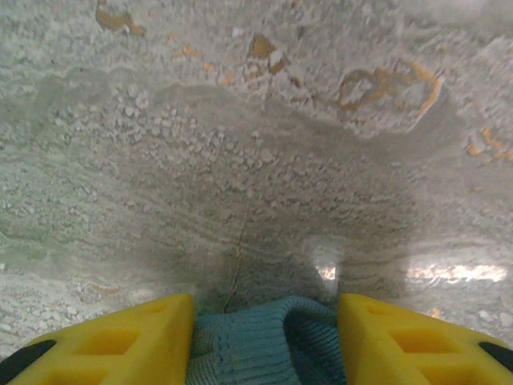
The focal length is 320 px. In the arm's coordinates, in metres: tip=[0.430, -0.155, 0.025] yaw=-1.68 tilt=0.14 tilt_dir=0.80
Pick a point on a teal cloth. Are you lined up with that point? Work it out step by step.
Teal cloth: pixel (282, 341)
Spot straight below the gripper: (264, 311)
Offset right in the picture ≈ 0.006 m
Offset up in the picture ≈ 0.000 m
Picture right, in the arm's axes = (cos(yaw), sin(yaw)) = (cos(-1.68), sin(-1.68)) = (-0.109, -0.994)
Picture up, in the arm's axes = (-sin(yaw), cos(yaw)) = (0.994, -0.109)
Move = offset right × picture right + offset up × picture up = 0.006 × (-0.109, -0.994) + 0.000 × (0.994, -0.109) = (-0.001, -0.006) m
Goal = tip + move = (0.430, -0.155) + (-0.001, -0.006) = (0.429, -0.161) m
Length of the move = √((-0.001)² + (-0.006)²) = 0.006 m
Lined up (within 0.02 m)? 0.006 < 0.02, so yes
